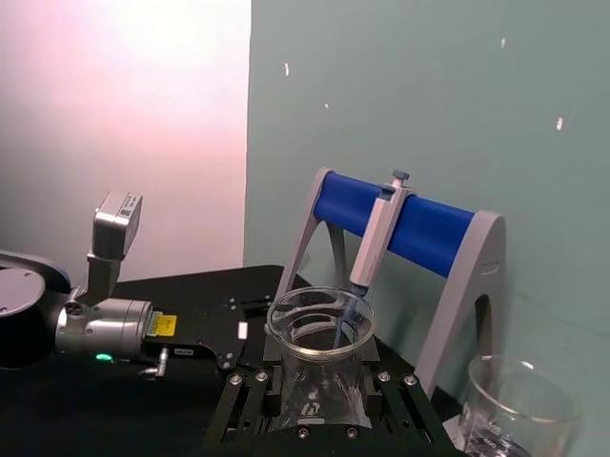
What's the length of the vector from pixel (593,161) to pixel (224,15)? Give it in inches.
35.0
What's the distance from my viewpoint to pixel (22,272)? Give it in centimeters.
33.0
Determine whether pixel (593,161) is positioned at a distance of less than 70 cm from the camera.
yes
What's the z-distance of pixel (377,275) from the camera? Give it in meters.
0.624
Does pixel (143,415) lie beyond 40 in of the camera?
no
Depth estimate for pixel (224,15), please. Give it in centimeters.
93.7
